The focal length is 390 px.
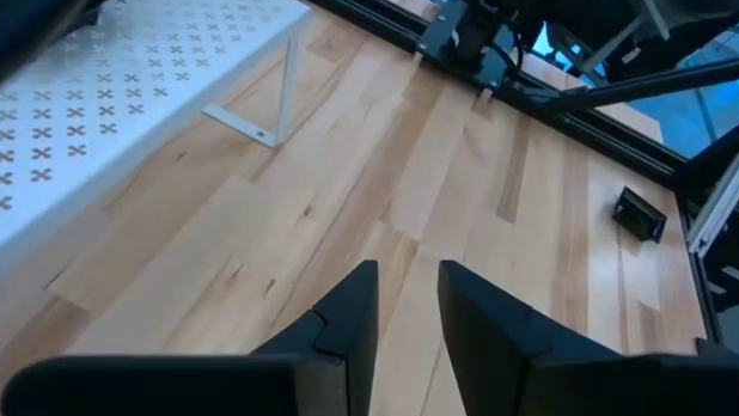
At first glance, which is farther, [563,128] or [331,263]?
[563,128]

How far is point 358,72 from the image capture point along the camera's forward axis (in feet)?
1.591

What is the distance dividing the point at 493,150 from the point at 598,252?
166 millimetres

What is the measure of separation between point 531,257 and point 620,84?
0.878 feet

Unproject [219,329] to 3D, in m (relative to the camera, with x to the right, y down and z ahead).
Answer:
(-0.102, 0.082, 0.262)

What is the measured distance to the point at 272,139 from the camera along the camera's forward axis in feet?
1.232

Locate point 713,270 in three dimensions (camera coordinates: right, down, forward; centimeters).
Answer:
(53.7, 9.8, 58.8)

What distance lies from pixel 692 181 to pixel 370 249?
1.592 feet

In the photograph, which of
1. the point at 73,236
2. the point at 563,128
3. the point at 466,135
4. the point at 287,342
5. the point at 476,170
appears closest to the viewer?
the point at 287,342

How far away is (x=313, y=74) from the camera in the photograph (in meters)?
0.456

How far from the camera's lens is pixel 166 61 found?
0.660 ft

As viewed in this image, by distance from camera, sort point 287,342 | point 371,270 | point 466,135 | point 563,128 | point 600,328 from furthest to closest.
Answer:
point 563,128, point 466,135, point 600,328, point 371,270, point 287,342

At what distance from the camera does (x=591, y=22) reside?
6.000ft

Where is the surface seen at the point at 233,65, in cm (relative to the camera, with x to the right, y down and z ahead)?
(-7.5, -7.9, 21.5)

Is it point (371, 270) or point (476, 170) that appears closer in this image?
point (371, 270)

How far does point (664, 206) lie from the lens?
0.513 meters

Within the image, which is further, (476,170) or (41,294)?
(476,170)

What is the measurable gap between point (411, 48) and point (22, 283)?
489mm

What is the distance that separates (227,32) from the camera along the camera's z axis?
0.230m

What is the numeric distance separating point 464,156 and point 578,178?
0.540 ft

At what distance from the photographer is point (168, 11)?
22.5cm

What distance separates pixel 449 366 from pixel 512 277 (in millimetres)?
116

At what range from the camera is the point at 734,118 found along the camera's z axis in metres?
2.869
